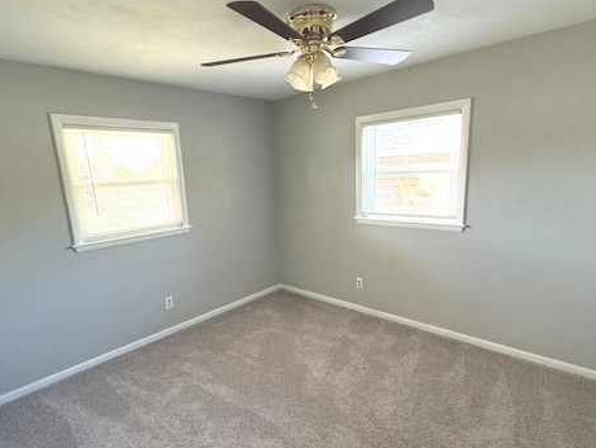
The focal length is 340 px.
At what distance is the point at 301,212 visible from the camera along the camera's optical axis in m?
4.06

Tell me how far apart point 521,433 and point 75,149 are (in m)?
3.64

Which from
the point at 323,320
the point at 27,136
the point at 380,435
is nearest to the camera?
the point at 380,435

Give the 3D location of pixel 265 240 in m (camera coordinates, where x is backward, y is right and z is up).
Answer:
(-4.26, -0.42, -0.22)

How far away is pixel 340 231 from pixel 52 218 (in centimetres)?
265

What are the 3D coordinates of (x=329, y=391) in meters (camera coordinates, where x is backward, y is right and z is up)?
(-2.37, 0.22, -1.21)

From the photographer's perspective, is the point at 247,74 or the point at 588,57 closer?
the point at 588,57

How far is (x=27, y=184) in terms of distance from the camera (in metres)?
2.38

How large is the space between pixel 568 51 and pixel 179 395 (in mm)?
3544

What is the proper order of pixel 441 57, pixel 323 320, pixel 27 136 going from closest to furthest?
pixel 27 136, pixel 441 57, pixel 323 320

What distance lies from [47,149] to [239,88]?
1.79 meters

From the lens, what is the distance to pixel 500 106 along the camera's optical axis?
104 inches

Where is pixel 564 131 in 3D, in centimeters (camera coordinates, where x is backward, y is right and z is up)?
(-241, 181, 62)

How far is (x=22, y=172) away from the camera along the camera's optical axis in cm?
235

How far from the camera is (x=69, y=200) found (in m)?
2.57

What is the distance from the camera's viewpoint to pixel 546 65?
7.95ft

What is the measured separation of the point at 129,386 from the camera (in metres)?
2.46

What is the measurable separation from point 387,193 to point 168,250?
2224 mm

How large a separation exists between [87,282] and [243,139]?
2162 millimetres

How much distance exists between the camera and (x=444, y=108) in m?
2.87

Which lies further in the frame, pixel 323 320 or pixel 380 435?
pixel 323 320

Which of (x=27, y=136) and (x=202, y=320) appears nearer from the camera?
(x=27, y=136)

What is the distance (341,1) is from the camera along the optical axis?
1.80 meters
